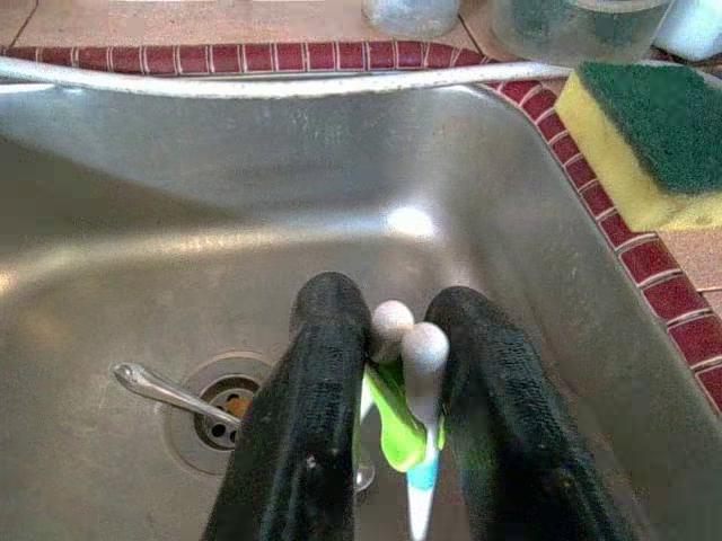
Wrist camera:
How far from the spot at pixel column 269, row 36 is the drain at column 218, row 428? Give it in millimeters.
262 mm
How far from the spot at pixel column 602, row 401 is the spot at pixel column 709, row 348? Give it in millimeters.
60 mm
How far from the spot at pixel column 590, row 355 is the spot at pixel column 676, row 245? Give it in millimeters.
65 mm
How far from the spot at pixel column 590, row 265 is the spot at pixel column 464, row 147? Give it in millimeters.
127 mm
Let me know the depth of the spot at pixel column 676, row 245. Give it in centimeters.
19.9 cm
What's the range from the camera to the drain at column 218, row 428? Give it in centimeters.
30.5 cm
